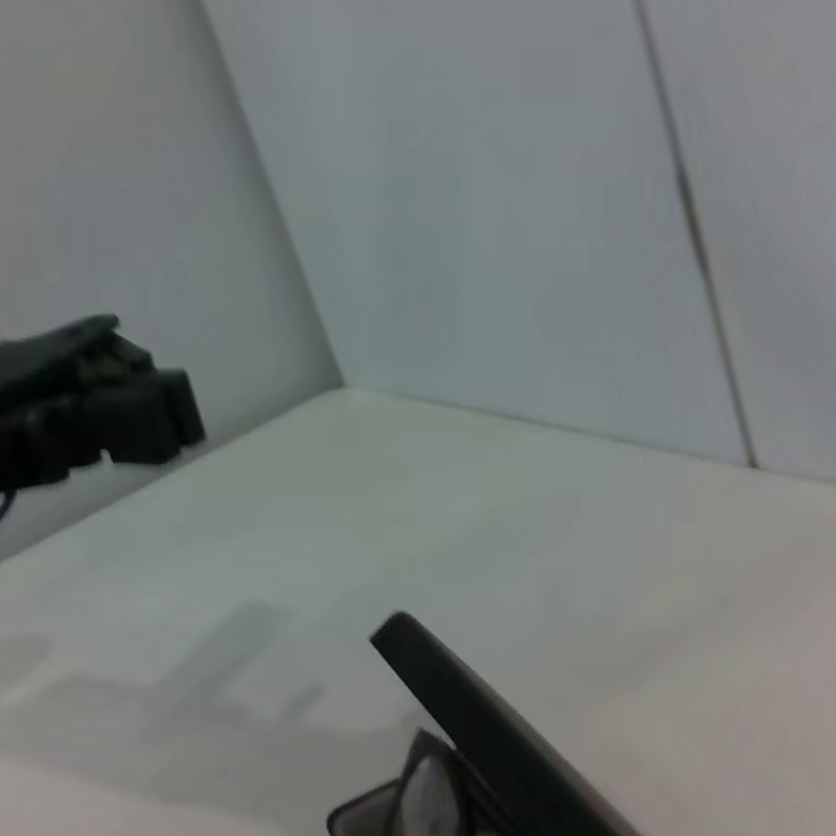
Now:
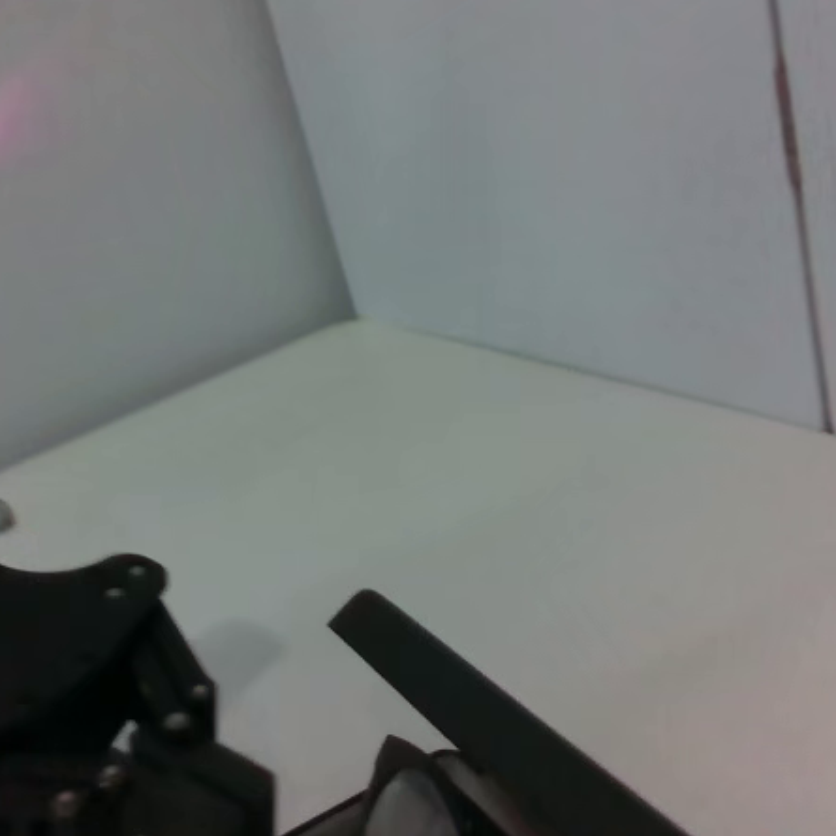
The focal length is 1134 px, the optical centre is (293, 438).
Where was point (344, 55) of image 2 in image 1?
[319, 160]
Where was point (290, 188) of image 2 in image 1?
[277, 274]
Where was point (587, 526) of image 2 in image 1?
[554, 559]
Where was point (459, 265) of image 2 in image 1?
[432, 337]
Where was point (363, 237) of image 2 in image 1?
[346, 314]
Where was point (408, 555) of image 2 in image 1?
[404, 593]
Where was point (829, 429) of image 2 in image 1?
[753, 464]
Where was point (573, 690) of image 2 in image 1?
[547, 694]
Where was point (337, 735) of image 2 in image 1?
[355, 746]
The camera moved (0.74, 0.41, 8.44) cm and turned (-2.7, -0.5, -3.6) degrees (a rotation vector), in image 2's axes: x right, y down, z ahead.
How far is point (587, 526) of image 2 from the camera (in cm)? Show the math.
In image 1: (554, 559)
Lens distortion: small
Corrected for the turn = (554, 559) rotated by (2.7, 0.5, 3.6) degrees = (557, 522)
Parallax in x = 557 - 587 = -30 px
Pixels from centre = 557 - 293 = 264 px
Depth = (focal length * move right - pixels from centre * move ahead) / parallax = (1134 * 0.74 - 264 * 8.44) / (-30) = (839.16 - 2228.16) / (-30) = -1389 / (-30) = 46.3 cm
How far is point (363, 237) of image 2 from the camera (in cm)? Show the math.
In image 1: (346, 314)
Lens distortion: small
Corrected for the turn = (346, 314) rotated by (2.7, 0.5, 3.6) degrees = (366, 263)
Parallax in y = 263 - 237 = 26 px
Pixels from centre = 263 - 438 = -175 px
Depth = (focal length * move down - pixels from centre * move ahead) / parallax = (1134 * 0.41 - (-175) * 8.44) / 26 = (464.94 - (-1477)) / 26 = 1941.94 / 26 = 74.7 cm
